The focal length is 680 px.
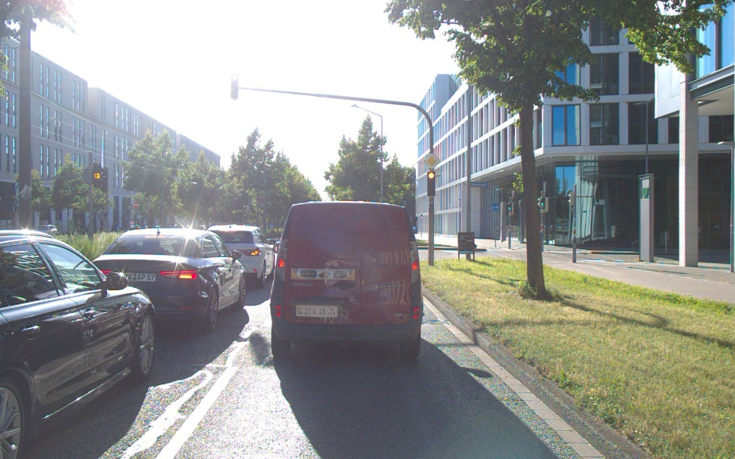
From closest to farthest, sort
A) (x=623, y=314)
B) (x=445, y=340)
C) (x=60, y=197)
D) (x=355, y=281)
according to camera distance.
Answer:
(x=355, y=281) → (x=445, y=340) → (x=623, y=314) → (x=60, y=197)

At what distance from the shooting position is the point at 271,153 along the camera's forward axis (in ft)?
225

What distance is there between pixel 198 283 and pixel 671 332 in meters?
6.41

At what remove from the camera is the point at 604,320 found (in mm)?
10196

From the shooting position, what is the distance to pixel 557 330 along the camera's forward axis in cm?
929

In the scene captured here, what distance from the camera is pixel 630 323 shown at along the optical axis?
9.98 metres

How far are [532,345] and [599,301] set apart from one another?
18.9 ft

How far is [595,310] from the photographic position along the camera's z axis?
1144 cm

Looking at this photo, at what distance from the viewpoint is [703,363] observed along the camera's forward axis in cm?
719

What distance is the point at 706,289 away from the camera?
18433 mm

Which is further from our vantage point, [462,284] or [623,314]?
[462,284]

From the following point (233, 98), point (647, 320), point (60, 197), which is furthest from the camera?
point (60, 197)

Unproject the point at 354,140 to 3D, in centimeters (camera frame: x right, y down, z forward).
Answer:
(-134, -852, 6793)

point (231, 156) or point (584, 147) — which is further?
point (231, 156)

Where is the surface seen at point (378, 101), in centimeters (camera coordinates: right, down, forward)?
(40, -425, 2357)

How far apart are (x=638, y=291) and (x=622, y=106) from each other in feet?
115

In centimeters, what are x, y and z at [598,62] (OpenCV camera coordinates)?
(470, -324, 1383)

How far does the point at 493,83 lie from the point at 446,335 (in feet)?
20.9

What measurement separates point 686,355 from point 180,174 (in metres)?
76.7

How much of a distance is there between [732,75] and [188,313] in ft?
80.4

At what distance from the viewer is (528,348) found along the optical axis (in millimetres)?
7877

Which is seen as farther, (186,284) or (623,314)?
(623,314)

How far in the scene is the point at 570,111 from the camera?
49.6 m
